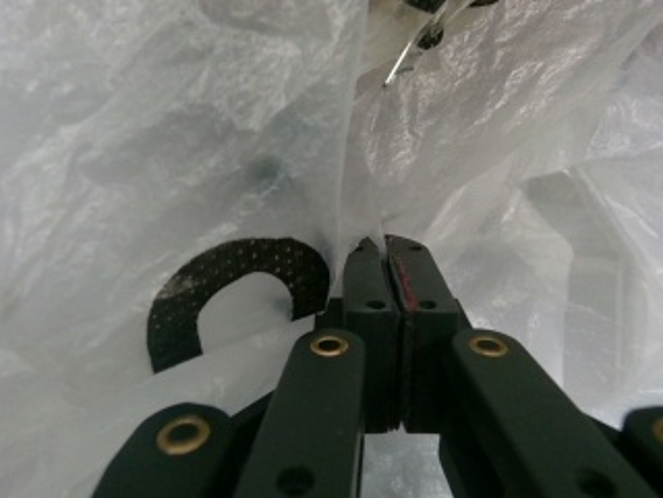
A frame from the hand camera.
Input: Quick one: depth of the point at (x=396, y=243) in metres? Roughly is fine.
Output: about 0.13 m
Input: Is the point at (x=483, y=399) more than 0.04 m from where the picture was taken? Return a boolean.
Output: true
Input: distance from camera to the point at (x=36, y=69) in metres? Roughly is fine.
Output: about 0.14 m
Input: need distance the point at (x=483, y=399) to the point at (x=645, y=206)
In metres, please. Roughly is fine.
Output: about 0.17 m
Input: What distance separates the point at (x=550, y=291) from the point at (x=36, y=69) in metres? Roughly is fine.
Output: about 0.20 m
Input: i need the depth for the point at (x=295, y=231)
In metres, please. Roughly is fine.
Output: about 0.16 m
Input: how about the point at (x=550, y=291), is it farther than 0.1 m from the camera
Return a boolean.
Output: true
